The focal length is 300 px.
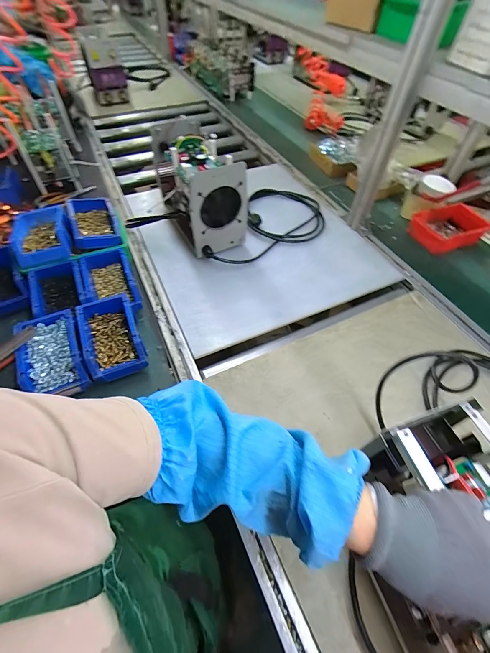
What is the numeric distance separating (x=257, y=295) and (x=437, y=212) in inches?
25.22

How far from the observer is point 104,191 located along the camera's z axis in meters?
1.010

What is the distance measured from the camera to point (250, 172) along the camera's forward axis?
113.6 cm

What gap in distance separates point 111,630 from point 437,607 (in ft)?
0.744

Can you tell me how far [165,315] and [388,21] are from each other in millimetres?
889

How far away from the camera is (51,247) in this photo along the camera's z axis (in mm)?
682

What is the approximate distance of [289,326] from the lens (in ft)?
2.362

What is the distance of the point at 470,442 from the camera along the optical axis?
357 mm

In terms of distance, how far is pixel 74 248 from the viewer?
28.09 inches

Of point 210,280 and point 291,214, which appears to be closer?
point 210,280

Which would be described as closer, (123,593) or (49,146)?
(123,593)

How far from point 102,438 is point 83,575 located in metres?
0.075

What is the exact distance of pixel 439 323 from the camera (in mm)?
699

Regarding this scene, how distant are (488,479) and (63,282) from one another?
0.821 m

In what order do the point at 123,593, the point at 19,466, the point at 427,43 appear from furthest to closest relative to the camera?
1. the point at 427,43
2. the point at 123,593
3. the point at 19,466

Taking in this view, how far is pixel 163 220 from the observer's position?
2.844 feet

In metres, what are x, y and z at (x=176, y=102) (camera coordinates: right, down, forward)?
(-0.367, -1.203, 1.599)

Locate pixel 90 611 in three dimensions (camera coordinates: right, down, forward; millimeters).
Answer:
(-88, 162, 170)

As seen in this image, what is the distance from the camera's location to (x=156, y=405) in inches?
10.95

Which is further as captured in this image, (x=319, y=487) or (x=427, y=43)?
(x=427, y=43)

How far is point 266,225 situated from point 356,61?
0.471 m

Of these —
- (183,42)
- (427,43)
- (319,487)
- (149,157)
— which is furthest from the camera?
(183,42)

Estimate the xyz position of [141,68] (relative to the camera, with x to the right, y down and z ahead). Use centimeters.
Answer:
(-70.7, -176.2, 203.4)
